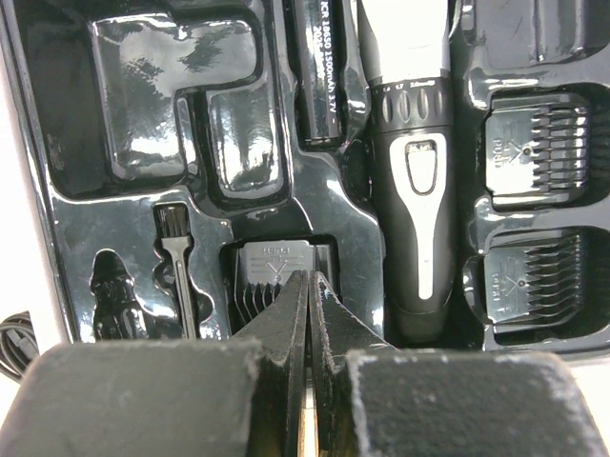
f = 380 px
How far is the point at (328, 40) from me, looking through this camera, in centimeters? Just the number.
14.8

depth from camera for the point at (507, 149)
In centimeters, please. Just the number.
16.3

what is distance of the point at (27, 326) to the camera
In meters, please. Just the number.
0.205

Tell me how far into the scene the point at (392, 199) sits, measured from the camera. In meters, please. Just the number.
0.165

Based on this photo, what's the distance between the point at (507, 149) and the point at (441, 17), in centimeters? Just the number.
6.2

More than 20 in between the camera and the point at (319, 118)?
No

